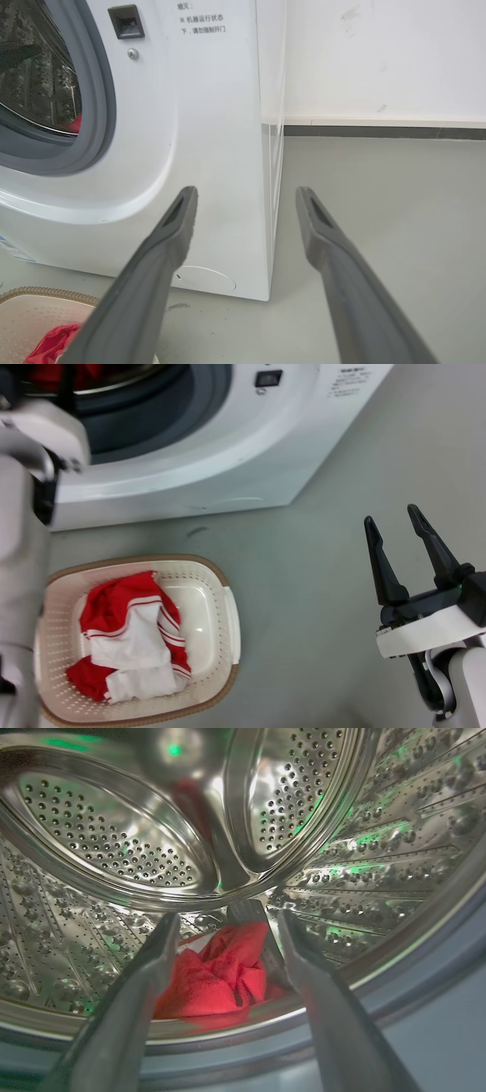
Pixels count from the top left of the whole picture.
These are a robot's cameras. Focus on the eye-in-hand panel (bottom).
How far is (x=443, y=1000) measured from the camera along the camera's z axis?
0.153m

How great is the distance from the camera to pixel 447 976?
15.7cm

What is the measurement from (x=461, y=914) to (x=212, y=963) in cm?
20.7

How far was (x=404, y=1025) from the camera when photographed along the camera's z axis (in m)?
0.162

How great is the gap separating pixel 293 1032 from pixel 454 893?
0.520ft

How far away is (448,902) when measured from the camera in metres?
0.180

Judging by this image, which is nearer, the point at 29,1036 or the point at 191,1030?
the point at 29,1036

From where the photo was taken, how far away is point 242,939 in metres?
0.275

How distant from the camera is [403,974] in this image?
0.180 metres

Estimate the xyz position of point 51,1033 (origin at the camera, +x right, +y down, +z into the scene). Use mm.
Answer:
(-117, 76, 147)

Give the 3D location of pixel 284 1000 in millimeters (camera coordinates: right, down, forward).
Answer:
(35, 79, 220)

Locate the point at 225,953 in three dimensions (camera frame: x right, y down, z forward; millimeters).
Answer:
(-19, 46, 264)

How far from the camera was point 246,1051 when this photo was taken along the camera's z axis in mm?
193

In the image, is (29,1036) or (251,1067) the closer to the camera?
(29,1036)

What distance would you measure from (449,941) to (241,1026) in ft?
0.534

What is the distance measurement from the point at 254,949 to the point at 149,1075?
0.141 m

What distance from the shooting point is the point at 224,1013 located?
22.0cm

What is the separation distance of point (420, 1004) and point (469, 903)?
75mm

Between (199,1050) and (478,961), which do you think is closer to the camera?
(478,961)

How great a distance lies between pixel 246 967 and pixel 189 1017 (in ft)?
0.231

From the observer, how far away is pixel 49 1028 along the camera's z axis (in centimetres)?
14.5
